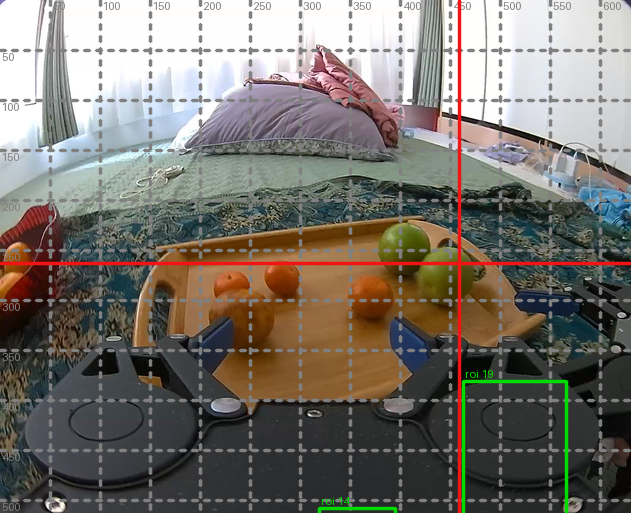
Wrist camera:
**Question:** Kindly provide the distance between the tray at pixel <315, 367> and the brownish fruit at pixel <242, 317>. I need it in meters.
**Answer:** around 0.068 m

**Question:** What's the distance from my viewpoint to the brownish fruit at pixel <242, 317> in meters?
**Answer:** around 0.201 m

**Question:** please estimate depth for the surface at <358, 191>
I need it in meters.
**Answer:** around 0.574 m

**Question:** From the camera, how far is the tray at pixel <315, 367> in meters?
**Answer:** around 0.213 m

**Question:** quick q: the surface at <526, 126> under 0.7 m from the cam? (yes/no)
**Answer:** no

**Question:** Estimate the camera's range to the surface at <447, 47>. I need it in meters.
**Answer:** around 1.289 m

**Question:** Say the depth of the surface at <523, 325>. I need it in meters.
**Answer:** around 0.214 m

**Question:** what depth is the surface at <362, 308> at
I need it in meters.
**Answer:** around 0.248 m

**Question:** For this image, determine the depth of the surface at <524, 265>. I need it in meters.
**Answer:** around 0.339 m

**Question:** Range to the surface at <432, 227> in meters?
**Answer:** around 0.373 m

